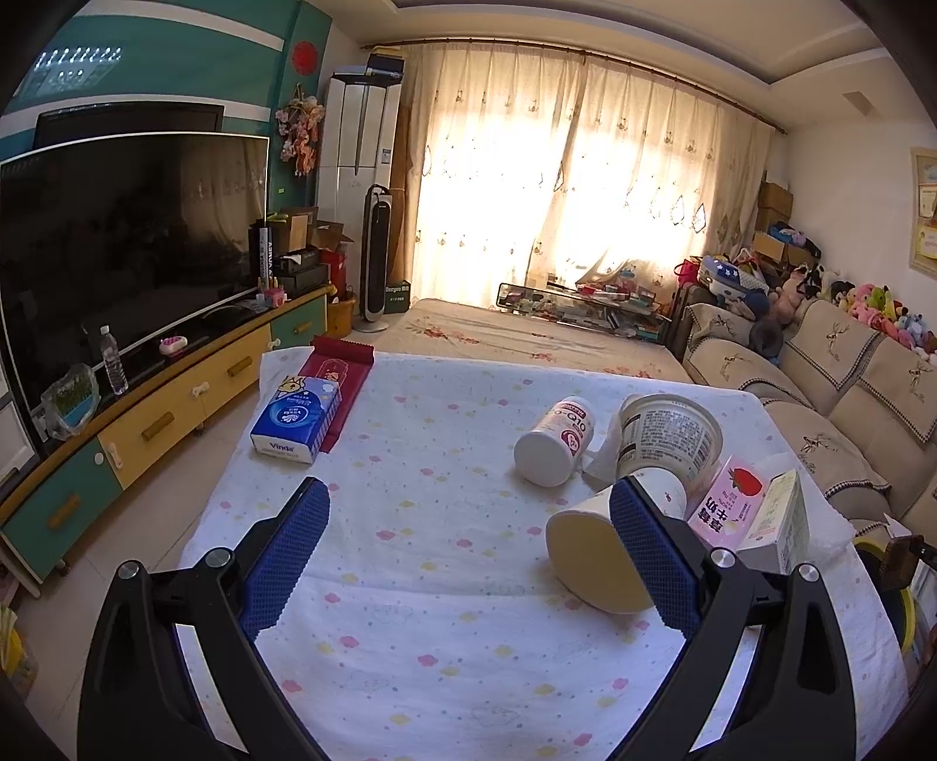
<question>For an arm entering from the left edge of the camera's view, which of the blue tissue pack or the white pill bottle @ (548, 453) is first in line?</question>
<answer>the blue tissue pack</answer>
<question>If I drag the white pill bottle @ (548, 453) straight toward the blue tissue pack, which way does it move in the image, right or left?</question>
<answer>left</answer>
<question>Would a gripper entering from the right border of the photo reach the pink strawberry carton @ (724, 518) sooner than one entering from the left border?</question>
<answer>yes</answer>
